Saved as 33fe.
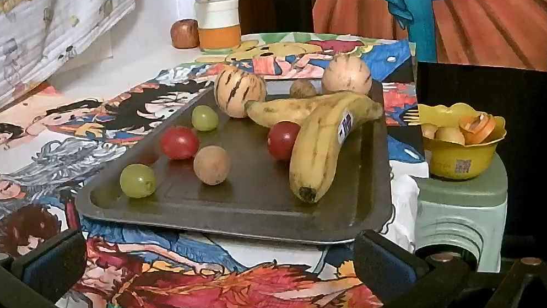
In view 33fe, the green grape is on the left.
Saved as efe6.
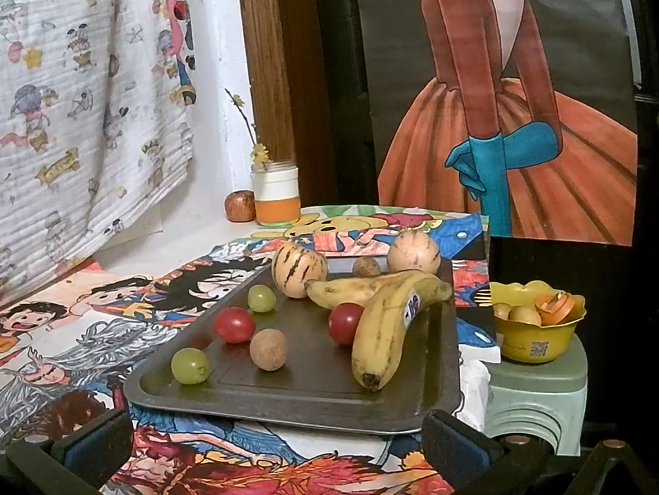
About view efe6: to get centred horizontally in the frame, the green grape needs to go right.
